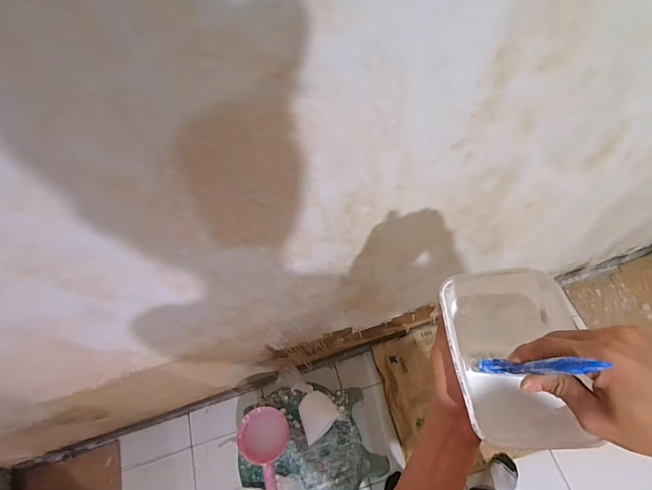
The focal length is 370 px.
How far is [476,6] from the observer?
370 millimetres

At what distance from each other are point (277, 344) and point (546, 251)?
0.844m

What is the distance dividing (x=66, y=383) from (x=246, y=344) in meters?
0.429

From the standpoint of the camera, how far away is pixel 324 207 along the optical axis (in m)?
0.588

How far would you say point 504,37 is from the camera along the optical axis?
41.0cm

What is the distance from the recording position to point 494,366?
1.115 feet

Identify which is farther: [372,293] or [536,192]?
[372,293]

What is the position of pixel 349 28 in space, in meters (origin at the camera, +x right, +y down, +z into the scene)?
(0.023, -0.202, 0.352)

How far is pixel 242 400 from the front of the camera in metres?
1.430

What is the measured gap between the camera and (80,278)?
607 mm

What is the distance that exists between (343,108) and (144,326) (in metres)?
0.600

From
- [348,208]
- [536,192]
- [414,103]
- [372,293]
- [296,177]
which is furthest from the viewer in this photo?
[372,293]

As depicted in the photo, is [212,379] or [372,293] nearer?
[372,293]

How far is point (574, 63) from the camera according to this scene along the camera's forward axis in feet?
1.541

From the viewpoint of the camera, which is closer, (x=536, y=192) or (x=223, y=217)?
(x=223, y=217)

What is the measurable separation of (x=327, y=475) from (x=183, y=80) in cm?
108.3

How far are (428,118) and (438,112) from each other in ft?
0.045

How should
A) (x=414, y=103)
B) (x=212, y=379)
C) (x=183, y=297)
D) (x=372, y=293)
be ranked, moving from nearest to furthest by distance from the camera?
1. (x=414, y=103)
2. (x=183, y=297)
3. (x=372, y=293)
4. (x=212, y=379)

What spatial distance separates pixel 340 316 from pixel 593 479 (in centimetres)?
94.3

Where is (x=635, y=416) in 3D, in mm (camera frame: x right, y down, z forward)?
(205, 114, 239)

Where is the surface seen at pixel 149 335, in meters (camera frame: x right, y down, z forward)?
(-0.373, 0.192, 0.786)

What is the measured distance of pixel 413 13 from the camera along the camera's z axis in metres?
0.358

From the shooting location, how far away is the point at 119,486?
135.6 cm
